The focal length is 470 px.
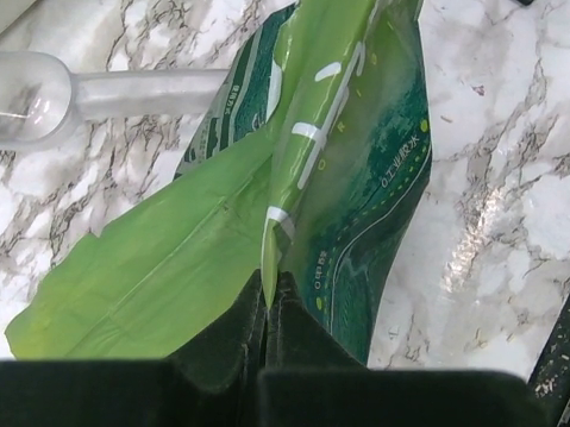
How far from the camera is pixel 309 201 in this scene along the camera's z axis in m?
0.152

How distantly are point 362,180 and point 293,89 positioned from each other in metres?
0.047

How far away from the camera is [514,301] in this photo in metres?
0.287

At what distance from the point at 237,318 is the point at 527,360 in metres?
0.249

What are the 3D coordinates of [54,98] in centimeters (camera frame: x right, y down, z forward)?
(-14.3, -7.2, 29.2)

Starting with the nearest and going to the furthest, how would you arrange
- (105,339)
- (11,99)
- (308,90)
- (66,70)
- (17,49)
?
(308,90) < (105,339) < (66,70) < (11,99) < (17,49)

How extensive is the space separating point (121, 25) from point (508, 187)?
0.940ft

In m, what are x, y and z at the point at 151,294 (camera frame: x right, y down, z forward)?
(-0.045, 0.027, 0.156)

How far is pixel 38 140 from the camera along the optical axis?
31.5 cm

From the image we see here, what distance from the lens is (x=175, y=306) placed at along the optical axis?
6.03 inches

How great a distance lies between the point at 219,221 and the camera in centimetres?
16.6

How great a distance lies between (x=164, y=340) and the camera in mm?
147

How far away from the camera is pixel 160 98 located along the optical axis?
291 millimetres

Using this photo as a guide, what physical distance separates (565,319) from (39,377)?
1.054 ft

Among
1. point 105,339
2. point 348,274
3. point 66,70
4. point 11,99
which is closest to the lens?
point 105,339

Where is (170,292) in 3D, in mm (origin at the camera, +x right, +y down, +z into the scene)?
(-38, 26, 156)

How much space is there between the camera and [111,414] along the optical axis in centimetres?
3.2

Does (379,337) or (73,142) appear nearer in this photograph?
(379,337)

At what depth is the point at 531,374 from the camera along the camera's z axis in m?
0.280

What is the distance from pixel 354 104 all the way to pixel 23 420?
0.451 ft

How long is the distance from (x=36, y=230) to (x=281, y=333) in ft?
0.884

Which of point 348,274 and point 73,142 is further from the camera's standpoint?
point 73,142

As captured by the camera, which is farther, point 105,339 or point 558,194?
point 558,194
